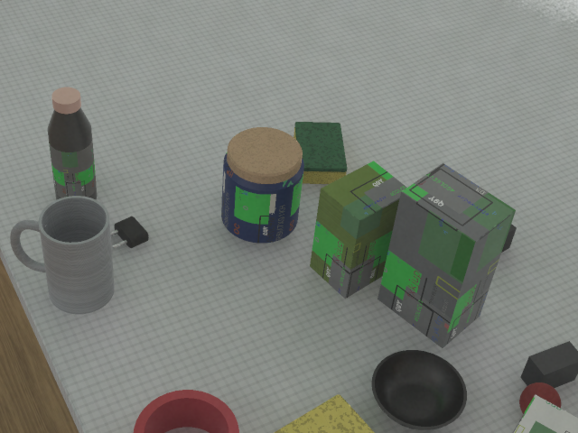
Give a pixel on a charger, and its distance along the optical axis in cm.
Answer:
[130,233], 107.4 cm

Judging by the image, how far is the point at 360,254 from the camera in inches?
39.78

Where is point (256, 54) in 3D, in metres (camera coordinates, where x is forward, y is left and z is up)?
(1.363, 0.047, 0.230)

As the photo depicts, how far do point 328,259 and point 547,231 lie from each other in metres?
0.290

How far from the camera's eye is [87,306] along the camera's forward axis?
39.33 inches

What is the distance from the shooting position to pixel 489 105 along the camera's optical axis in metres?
1.320

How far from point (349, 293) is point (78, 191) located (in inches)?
12.98

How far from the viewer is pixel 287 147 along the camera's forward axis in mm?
1058

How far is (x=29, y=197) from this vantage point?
1123 mm

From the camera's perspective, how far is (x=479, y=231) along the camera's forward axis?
35.73 inches

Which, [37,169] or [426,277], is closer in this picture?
[426,277]

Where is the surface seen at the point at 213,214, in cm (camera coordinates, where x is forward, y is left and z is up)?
(112.7, 8.8, 0.3)

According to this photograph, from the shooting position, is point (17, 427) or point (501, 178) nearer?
point (501, 178)

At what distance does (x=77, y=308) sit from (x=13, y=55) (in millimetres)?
475

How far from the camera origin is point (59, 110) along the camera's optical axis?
102.4cm

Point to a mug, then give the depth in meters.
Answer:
[72,263], 0.951 meters

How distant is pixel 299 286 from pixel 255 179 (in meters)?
0.130

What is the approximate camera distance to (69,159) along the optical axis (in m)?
1.059

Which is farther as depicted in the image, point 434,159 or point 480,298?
point 434,159
